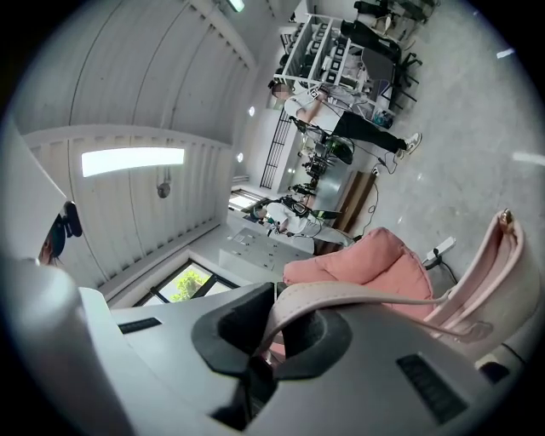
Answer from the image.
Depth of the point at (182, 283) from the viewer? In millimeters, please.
~1933 mm

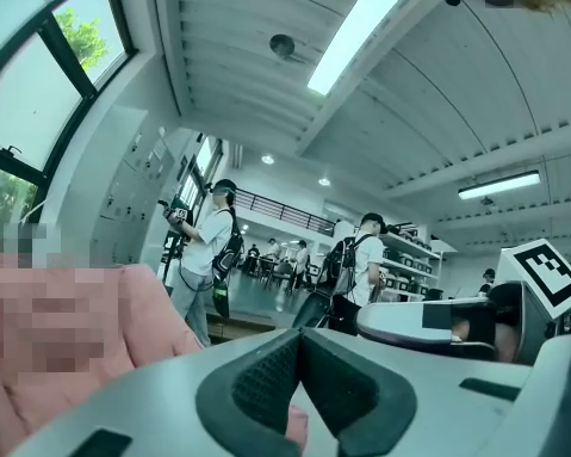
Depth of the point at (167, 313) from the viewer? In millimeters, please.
~494 mm

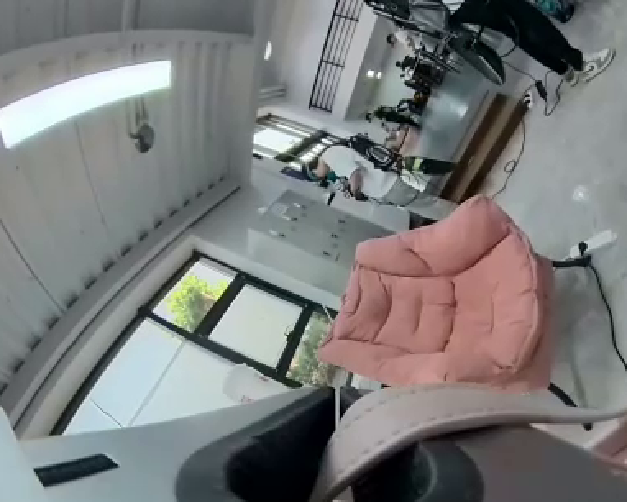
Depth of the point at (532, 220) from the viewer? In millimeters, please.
~1167 mm

